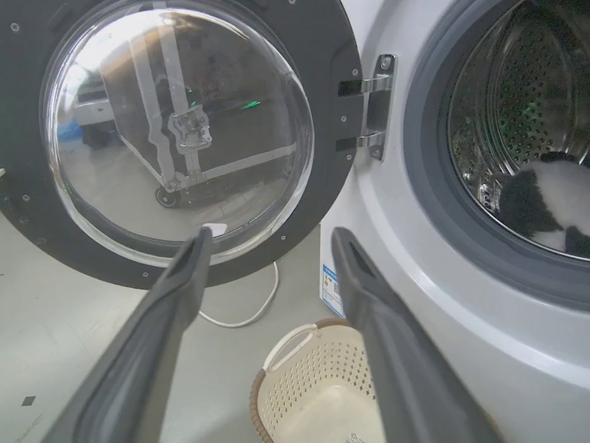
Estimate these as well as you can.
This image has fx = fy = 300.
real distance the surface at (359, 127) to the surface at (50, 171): 37.8cm
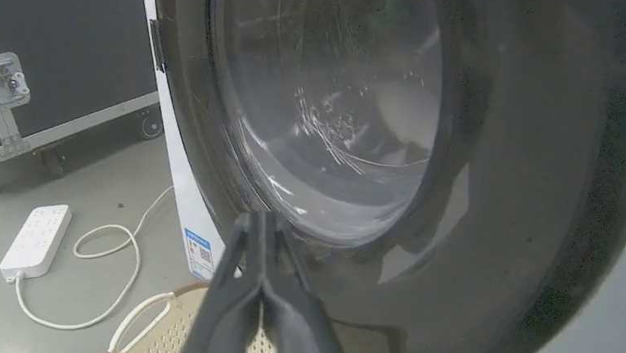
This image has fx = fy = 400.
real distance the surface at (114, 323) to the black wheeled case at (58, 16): 77.7cm
